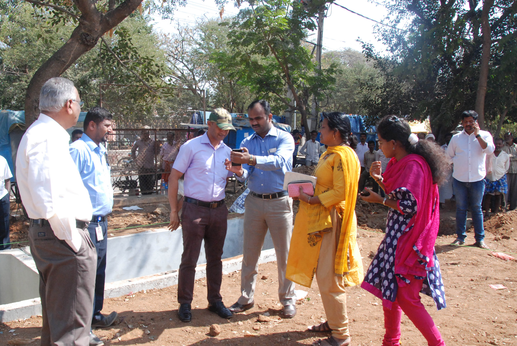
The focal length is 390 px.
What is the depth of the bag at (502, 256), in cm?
455.4
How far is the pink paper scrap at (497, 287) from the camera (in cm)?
366.2
